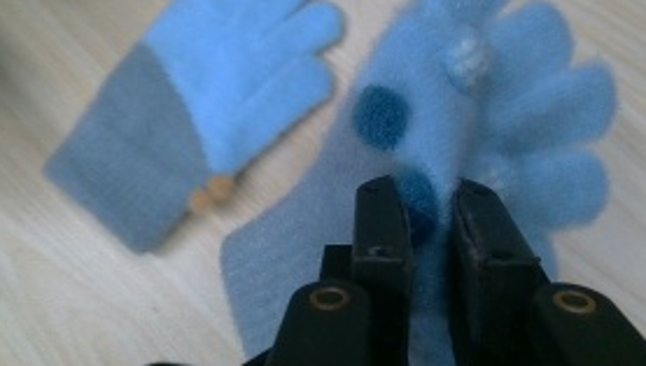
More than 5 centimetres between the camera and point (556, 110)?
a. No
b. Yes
b.
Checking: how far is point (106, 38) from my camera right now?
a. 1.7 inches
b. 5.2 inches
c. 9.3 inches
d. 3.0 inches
c.
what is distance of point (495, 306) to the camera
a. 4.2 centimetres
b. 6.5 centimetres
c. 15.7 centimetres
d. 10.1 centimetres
b.
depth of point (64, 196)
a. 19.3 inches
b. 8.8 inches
b.
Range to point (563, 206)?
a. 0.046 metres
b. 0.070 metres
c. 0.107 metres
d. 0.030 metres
c.
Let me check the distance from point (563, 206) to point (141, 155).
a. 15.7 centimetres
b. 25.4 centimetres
a.
